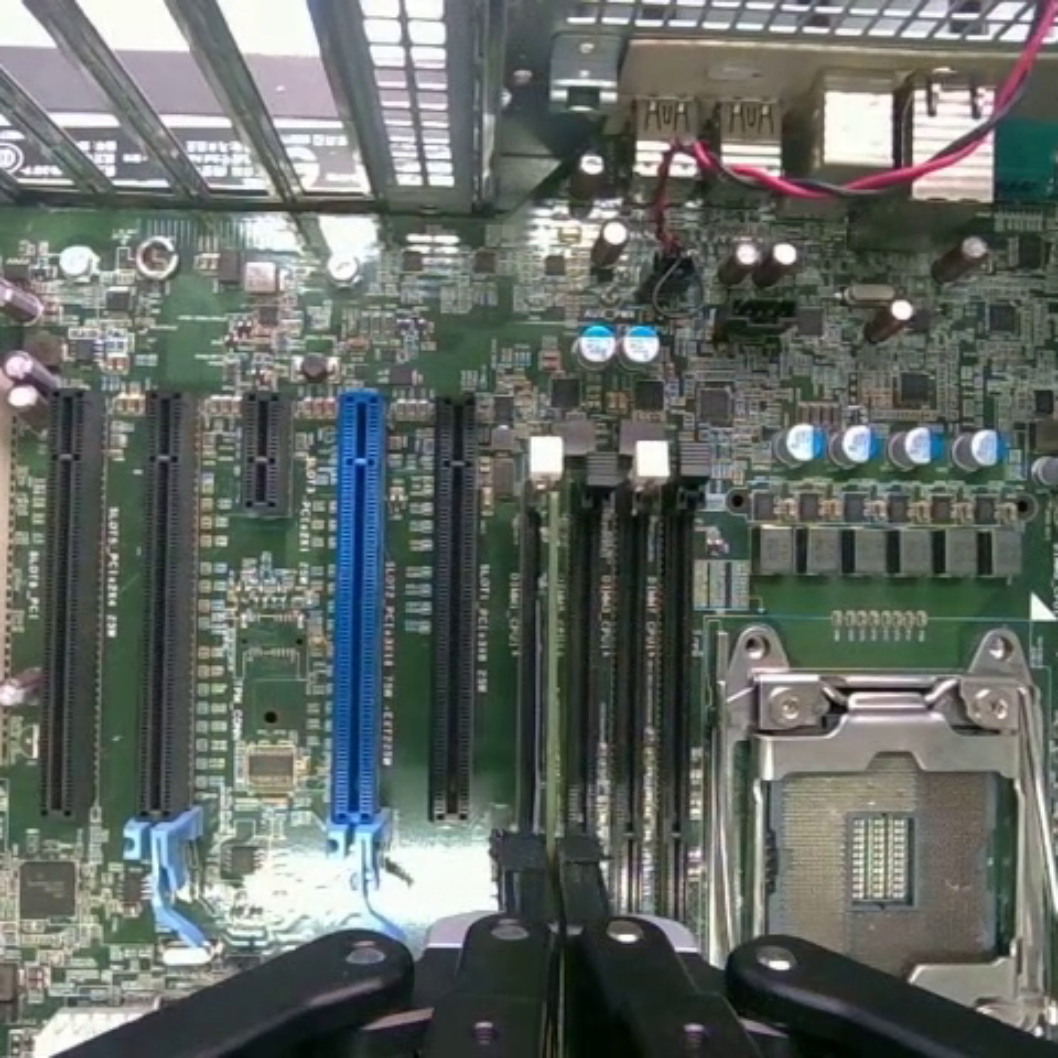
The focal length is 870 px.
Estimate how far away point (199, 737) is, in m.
0.19
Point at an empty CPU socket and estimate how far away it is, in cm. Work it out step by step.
Position in the image: (882, 840)
Edge pixels: (740, 809), (1035, 818)
Span in pixels = sqrt((1035 - 740)^2 + (818 - 809)^2) = 295 px
True span ≈ 6.7 cm
Distance = focal length * true span / span in pixels = 870 * 6.7 / 295 = 19.8 cm
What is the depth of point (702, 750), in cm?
19.1
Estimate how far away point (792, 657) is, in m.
0.19
